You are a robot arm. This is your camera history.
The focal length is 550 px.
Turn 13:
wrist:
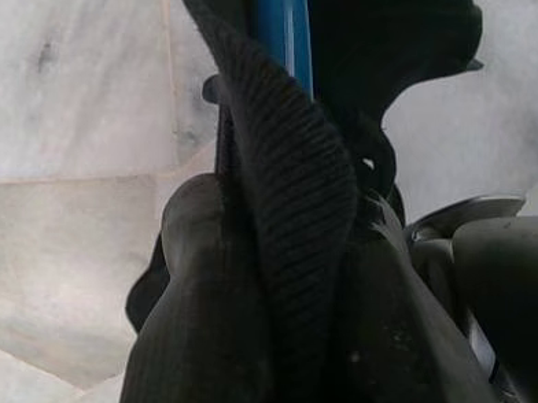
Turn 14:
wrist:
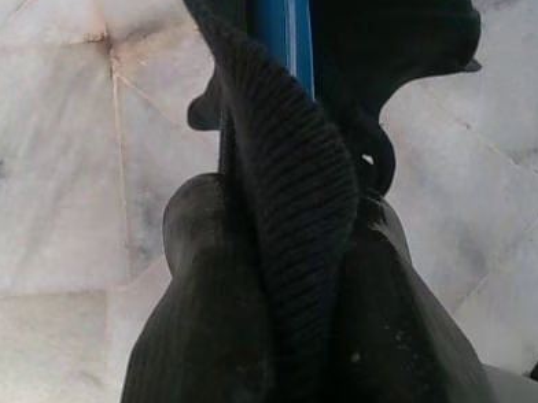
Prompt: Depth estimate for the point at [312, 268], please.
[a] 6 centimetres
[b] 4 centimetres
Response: a

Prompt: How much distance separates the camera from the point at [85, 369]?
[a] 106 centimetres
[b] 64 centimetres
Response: b

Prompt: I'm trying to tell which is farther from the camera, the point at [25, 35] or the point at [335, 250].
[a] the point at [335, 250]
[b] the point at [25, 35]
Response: b

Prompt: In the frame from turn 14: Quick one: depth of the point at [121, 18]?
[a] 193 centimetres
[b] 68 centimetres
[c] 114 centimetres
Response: b

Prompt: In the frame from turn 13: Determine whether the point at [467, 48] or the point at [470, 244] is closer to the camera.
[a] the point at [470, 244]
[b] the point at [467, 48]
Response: b

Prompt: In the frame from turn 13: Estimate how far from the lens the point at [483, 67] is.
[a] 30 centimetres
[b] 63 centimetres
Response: b

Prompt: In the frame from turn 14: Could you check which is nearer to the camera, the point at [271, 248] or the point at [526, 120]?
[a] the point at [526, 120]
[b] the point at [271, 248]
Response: b

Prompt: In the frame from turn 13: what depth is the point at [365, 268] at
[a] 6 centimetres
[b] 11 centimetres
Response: a

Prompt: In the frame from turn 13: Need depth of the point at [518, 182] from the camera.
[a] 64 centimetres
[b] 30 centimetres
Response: a

